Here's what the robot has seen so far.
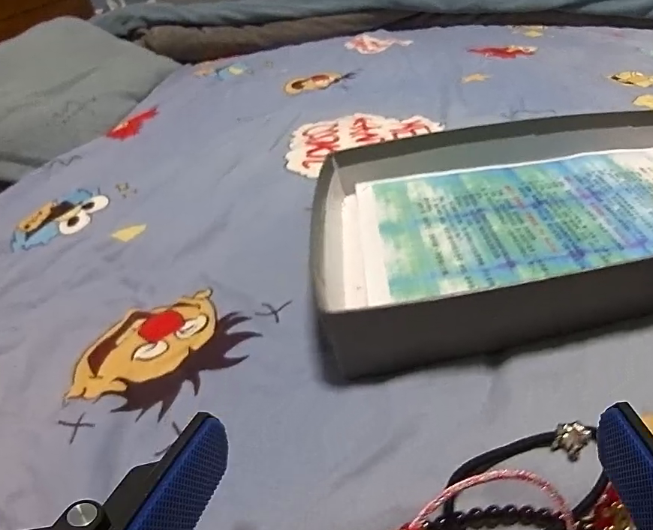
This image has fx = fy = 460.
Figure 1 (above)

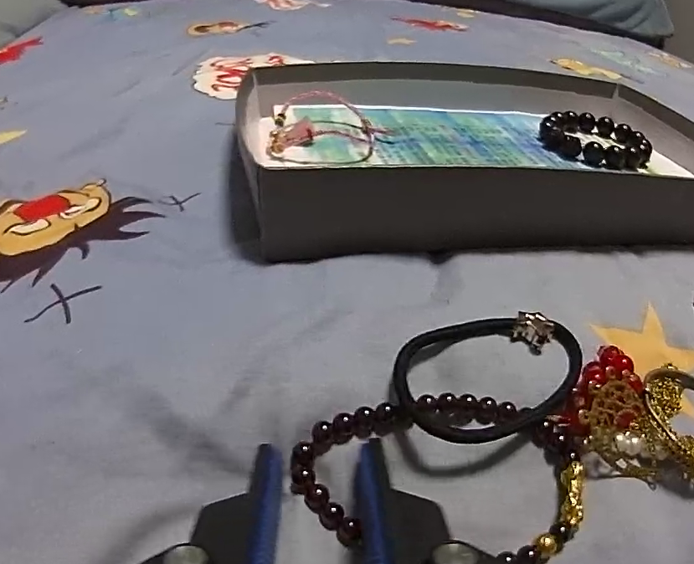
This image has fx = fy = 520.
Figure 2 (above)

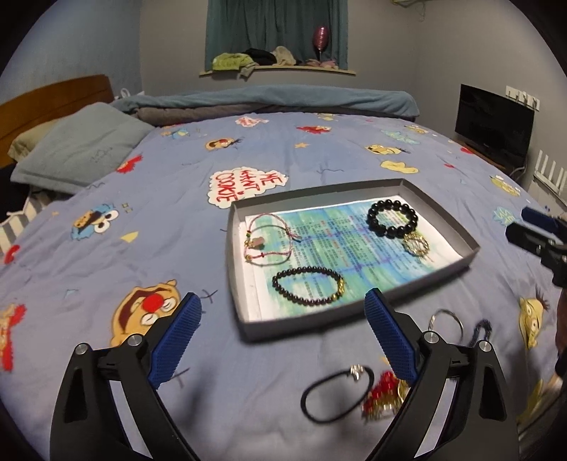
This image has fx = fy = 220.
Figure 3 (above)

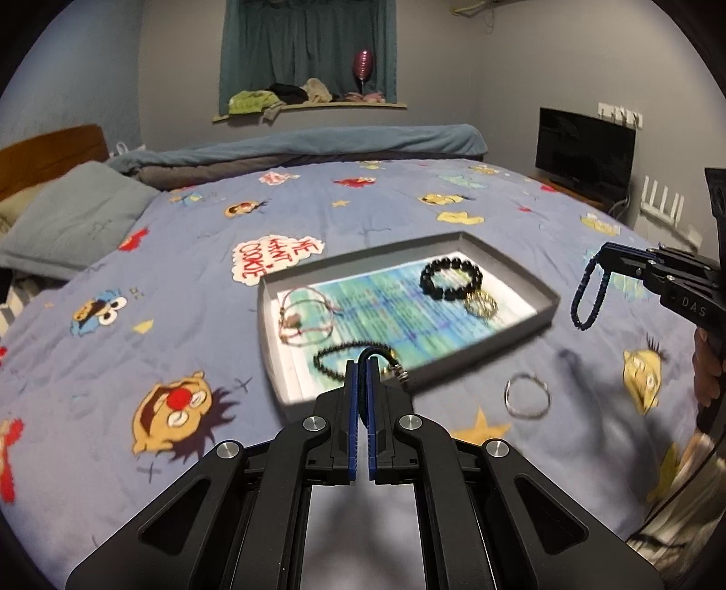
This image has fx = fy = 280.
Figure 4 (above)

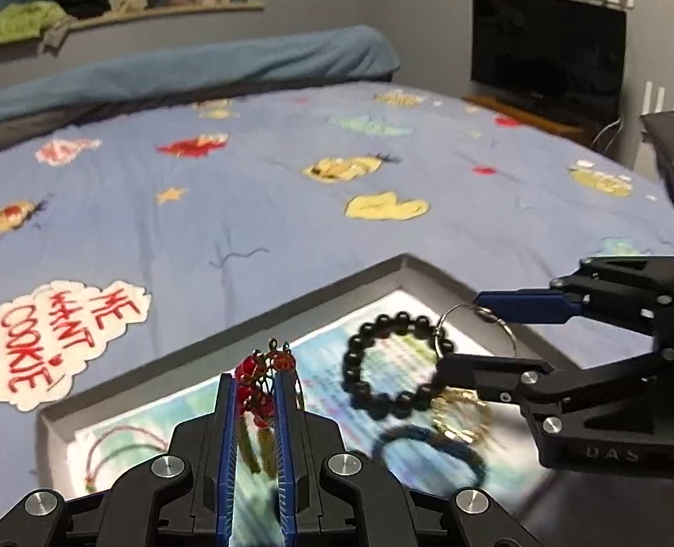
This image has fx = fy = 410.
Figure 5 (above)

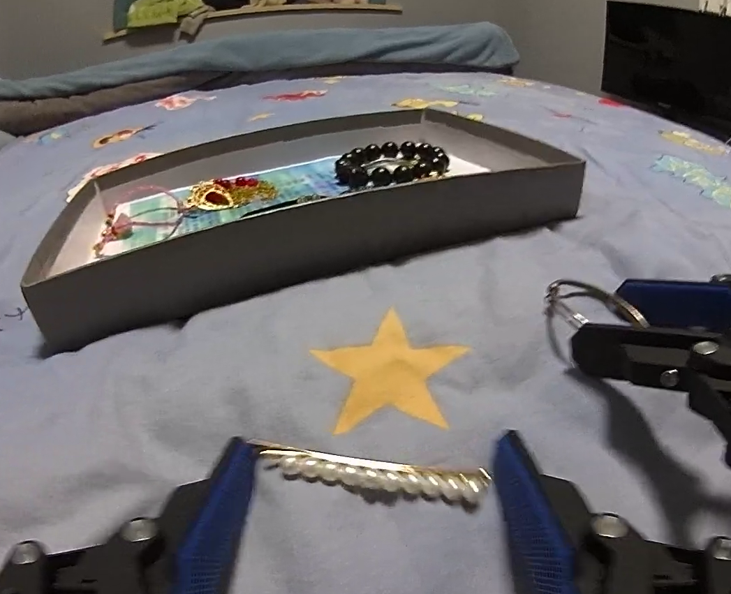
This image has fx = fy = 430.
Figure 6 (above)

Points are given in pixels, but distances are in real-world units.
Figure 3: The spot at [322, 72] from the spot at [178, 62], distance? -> 148.8 centimetres
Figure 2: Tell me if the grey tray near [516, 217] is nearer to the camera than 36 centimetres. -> Yes
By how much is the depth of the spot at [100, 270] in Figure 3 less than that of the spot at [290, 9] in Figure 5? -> 184.2 centimetres
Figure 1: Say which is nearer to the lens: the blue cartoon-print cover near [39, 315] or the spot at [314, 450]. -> The spot at [314, 450]
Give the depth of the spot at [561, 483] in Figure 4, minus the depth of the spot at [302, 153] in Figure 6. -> -20.1 centimetres
